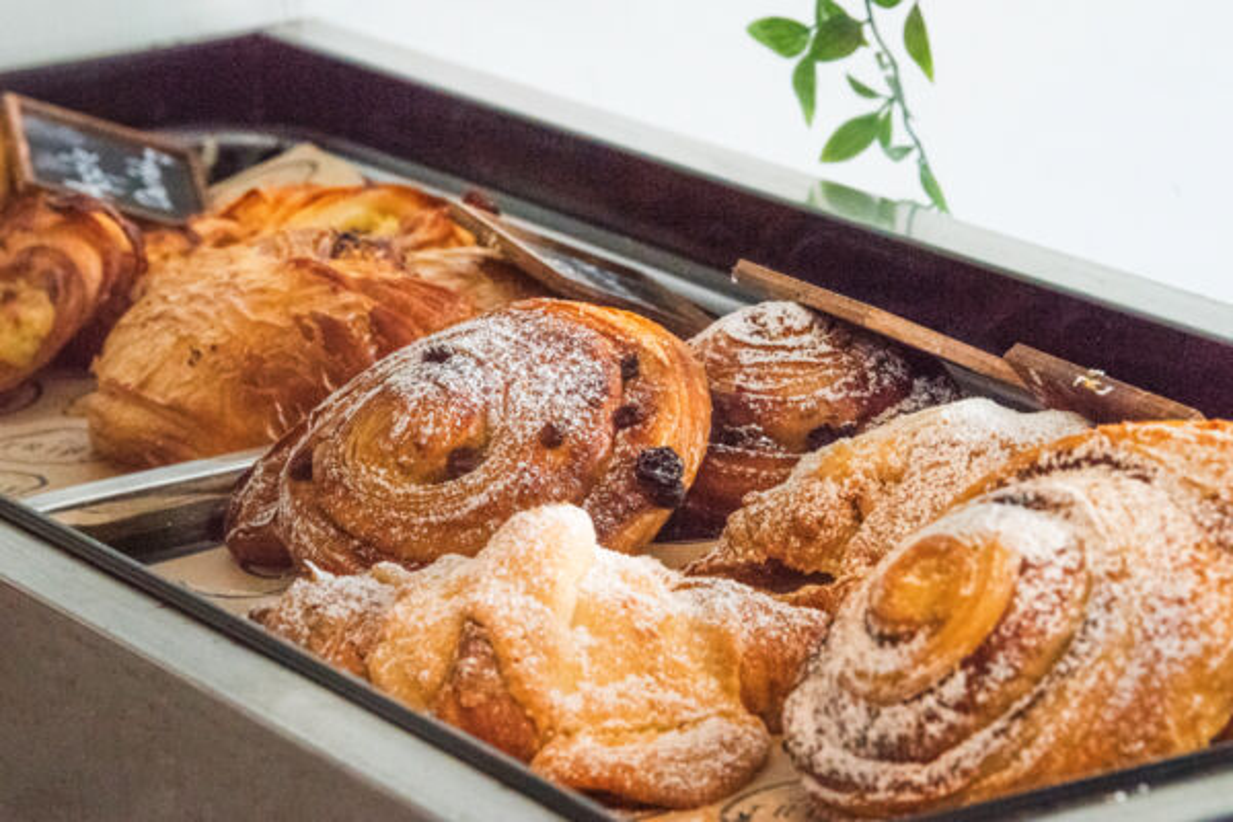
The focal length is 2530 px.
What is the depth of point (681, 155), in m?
0.75
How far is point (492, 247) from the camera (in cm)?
73.6
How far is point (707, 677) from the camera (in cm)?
51.3
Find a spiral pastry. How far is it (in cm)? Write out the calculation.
Location: (483, 440)
Endpoints: (229, 514), (701, 379)
Span in pixels = √((701 − 229)² + (514 − 379)²) = 491 px
Physical span ≈ 11.5 cm
Distance = focal length × physical span / span in pixels = 2530 × 11.5 / 491 = 59.3 cm
